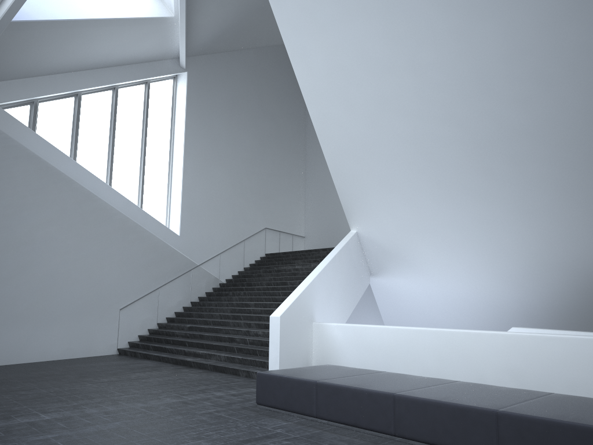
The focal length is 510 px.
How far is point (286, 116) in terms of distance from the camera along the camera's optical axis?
24018mm

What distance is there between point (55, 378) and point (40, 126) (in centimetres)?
714

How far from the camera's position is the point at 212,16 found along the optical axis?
16732 mm

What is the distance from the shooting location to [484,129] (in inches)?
383

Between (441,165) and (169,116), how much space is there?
34.9ft

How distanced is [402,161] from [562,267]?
4155mm

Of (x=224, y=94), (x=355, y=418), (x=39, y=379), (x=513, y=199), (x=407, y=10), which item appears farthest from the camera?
(x=224, y=94)

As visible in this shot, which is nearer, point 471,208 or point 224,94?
point 471,208

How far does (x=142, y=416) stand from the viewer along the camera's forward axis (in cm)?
685

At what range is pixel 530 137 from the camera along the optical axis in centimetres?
920

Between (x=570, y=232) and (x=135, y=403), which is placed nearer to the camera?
(x=135, y=403)

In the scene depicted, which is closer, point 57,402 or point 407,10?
point 57,402

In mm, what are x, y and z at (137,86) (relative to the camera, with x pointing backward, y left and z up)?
(-16932, 5241, 4477)

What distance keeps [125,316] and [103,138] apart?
5.40 m

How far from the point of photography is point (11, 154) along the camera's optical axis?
40.9ft

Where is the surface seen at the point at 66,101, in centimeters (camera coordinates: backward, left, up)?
(-1459, 652, 345)

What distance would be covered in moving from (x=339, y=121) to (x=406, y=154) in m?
1.81

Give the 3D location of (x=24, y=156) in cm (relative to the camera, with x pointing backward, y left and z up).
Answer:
(-1273, 675, 164)

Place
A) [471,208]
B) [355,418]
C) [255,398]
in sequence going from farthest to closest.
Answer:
[471,208], [255,398], [355,418]

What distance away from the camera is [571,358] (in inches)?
305

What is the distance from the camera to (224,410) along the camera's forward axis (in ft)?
23.9

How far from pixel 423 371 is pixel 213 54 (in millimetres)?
14642

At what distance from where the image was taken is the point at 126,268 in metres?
15.3
